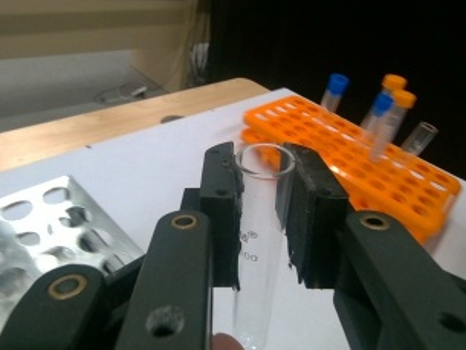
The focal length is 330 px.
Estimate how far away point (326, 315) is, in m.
0.265
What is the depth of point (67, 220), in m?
0.201
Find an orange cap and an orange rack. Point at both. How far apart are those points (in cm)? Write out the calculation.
Orange cap: at (404, 97), depth ≈ 33.0 cm
Orange rack: at (399, 185), depth ≈ 34.8 cm
Gap in the image plane ≈ 9.0 cm
Depth gap = 34.8 - 33.0 = 1.8 cm
Straight-line distance = √(gap in the image plane² + depth gap²) = √(9.0² + 1.8²) = 9.2 cm
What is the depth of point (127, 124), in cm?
47.2
